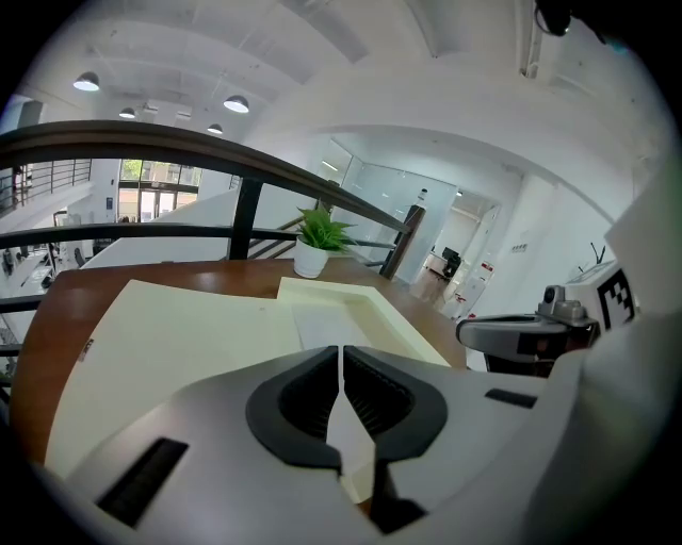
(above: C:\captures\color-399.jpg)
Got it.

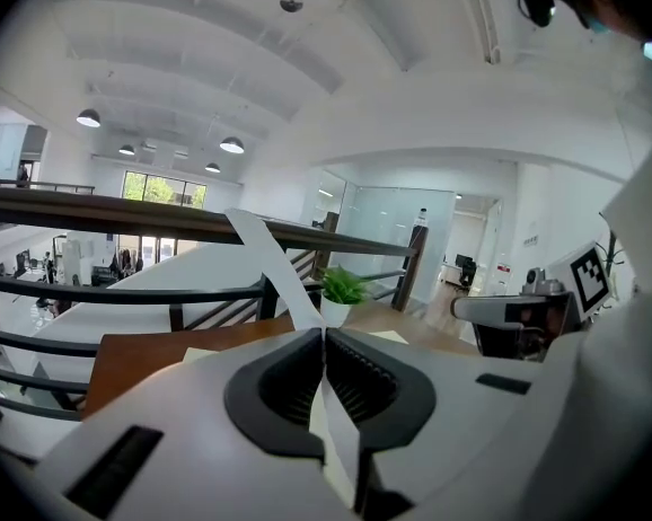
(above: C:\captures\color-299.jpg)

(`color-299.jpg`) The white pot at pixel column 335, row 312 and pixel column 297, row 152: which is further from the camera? Pixel column 297, row 152
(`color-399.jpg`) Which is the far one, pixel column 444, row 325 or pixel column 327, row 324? Pixel column 444, row 325
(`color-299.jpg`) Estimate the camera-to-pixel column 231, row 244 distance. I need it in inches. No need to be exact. 16 in
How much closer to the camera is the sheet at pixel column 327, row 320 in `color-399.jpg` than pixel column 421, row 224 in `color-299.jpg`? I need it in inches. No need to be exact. 52 in
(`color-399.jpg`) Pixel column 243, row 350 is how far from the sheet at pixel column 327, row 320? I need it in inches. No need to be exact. 7 in
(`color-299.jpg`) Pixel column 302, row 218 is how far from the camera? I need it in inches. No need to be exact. 135 in
